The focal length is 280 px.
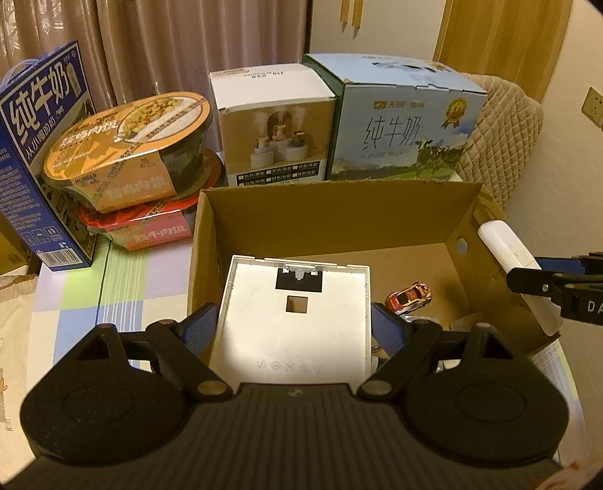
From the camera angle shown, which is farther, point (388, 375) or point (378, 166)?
point (378, 166)

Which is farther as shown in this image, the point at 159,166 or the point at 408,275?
the point at 408,275

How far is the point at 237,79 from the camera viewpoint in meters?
0.297

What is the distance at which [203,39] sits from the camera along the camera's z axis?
0.904 m

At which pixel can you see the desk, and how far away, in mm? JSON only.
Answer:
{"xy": [124, 271], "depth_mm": 342}

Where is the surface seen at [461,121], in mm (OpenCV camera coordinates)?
(265, -187, 362)

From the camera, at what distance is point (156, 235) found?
33.8cm

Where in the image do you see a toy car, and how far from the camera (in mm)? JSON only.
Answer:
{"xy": [409, 296], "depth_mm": 318}

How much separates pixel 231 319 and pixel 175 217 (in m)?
0.202

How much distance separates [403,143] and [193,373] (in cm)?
39.0

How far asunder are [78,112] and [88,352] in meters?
0.413

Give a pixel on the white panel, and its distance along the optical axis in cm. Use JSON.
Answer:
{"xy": [294, 320], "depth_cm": 15.4}

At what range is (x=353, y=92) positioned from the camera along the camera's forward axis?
0.913ft

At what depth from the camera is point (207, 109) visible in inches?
10.52

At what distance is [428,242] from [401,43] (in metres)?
0.472

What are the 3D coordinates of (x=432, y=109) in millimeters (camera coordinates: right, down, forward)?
(191, -180, 327)

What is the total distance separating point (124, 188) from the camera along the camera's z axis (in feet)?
0.841

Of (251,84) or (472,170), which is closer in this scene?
(251,84)

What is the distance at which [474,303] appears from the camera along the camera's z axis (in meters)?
0.322

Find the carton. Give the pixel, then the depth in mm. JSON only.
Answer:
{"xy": [339, 210], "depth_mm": 305}

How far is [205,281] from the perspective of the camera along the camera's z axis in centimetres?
21.8
